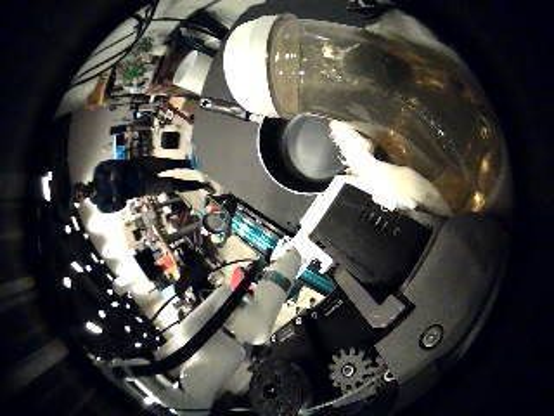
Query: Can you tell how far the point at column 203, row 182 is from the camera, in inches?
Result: 63.8
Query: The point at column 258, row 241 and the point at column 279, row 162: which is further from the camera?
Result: point at column 258, row 241
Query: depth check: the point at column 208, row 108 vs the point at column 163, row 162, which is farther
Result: point at column 163, row 162
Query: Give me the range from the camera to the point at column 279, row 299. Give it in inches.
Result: 13.0
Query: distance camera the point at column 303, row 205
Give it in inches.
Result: 13.0
